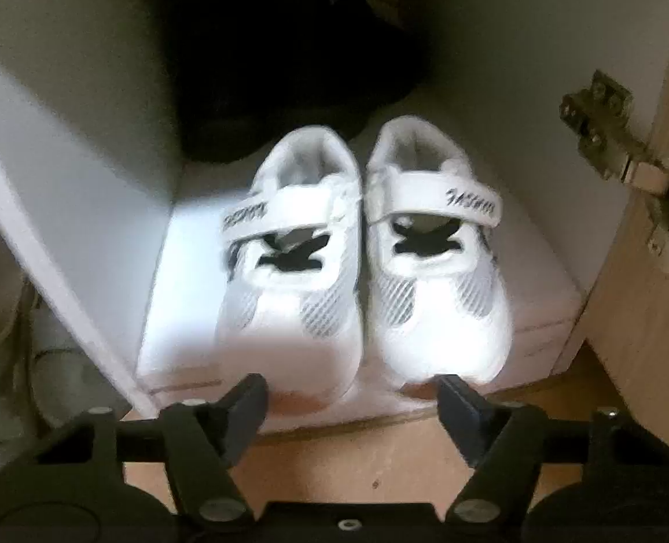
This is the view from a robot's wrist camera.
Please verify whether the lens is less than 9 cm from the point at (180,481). yes
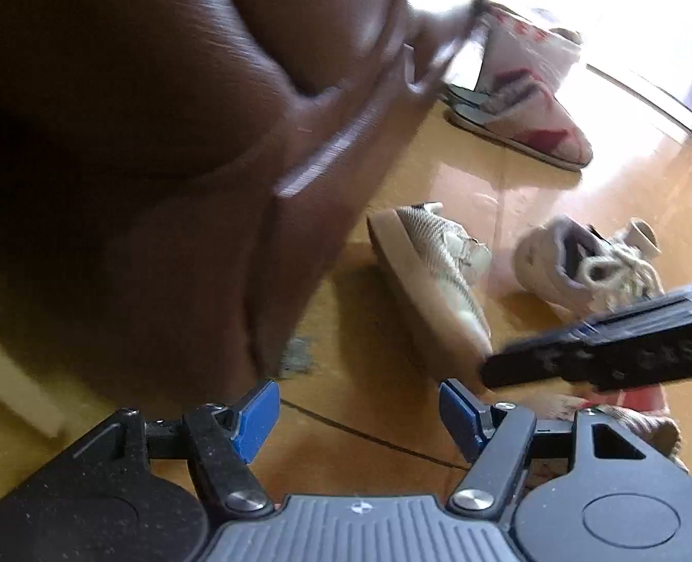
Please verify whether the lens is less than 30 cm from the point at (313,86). yes
